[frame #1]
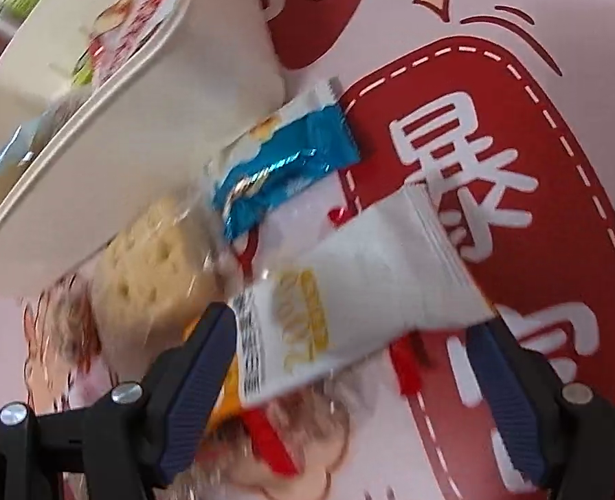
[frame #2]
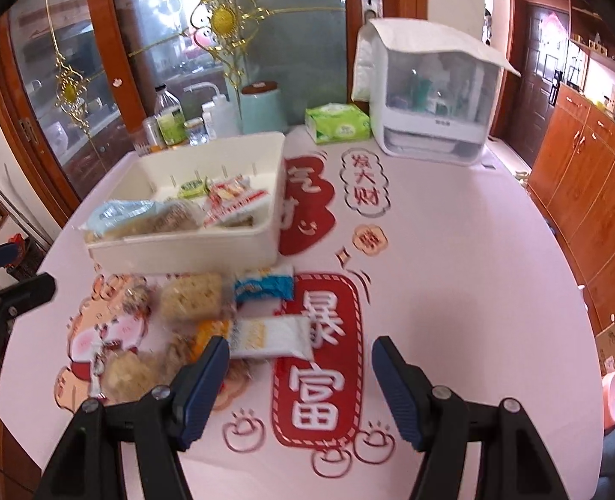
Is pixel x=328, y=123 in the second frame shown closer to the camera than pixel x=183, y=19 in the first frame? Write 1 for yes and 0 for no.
0

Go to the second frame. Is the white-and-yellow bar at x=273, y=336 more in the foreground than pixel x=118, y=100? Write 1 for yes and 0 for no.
1

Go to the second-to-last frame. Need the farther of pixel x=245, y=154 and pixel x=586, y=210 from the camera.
Pixel x=245, y=154

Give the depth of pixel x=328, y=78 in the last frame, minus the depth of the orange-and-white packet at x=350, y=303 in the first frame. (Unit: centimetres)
45.1 cm

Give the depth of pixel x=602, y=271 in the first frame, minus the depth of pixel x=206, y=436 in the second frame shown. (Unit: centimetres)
-8.5 cm

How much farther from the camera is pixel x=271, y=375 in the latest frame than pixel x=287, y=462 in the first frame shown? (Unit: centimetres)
10.2 cm

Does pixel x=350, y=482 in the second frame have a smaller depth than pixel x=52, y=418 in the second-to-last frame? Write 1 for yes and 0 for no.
0

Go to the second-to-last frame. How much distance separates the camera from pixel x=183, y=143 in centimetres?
19.0 cm

